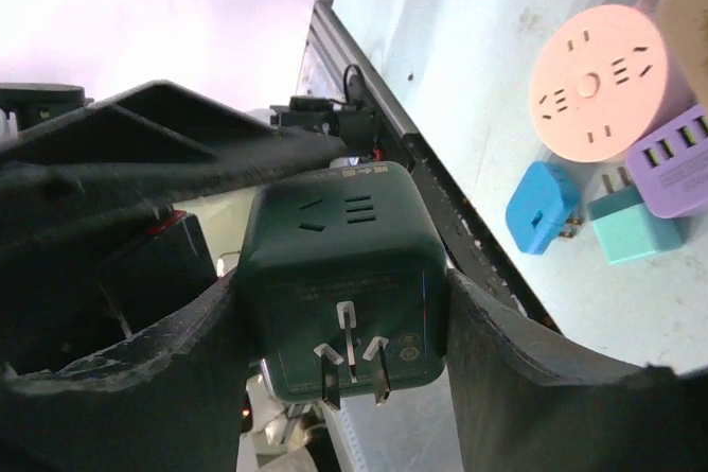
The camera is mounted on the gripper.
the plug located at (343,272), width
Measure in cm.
5.2 centimeters

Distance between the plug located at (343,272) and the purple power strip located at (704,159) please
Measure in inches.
9.2 inches

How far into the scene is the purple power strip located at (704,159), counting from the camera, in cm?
24.1 centimeters

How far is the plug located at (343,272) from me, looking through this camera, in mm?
114 millimeters

